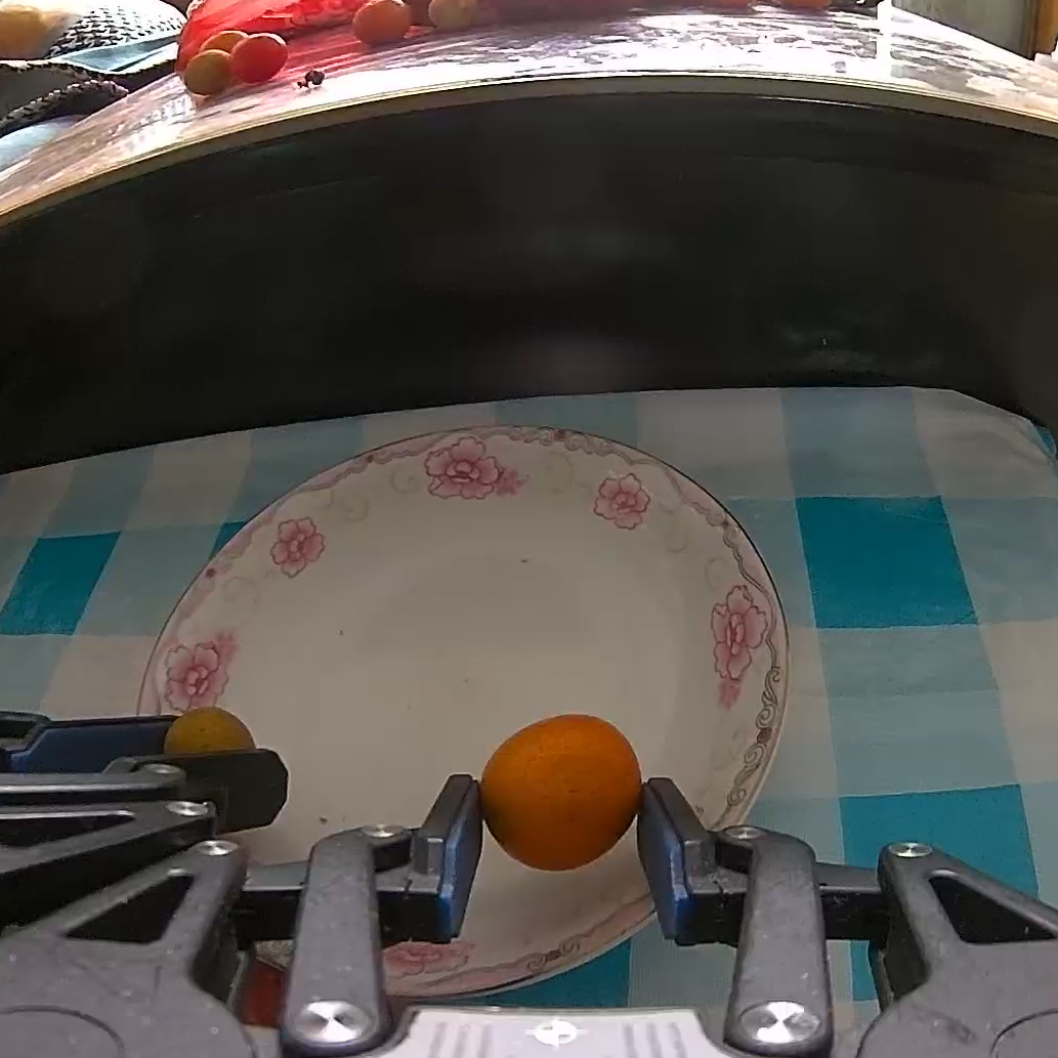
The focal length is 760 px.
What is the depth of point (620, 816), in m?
0.134
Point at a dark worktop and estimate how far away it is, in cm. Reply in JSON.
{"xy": [652, 61], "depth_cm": 19.4}
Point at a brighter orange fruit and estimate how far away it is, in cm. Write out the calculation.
Pixel: (560, 791)
Endpoints: (539, 721), (587, 865)
Apparent size = √((587 - 539)² + (865 - 721)²) = 152 px
Real size ≈ 2.8 cm
Distance = focal length × real size / apparent size = 760 × 2.8 / 152 = 14.0 cm
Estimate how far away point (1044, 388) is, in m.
0.267
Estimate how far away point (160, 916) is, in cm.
7.6
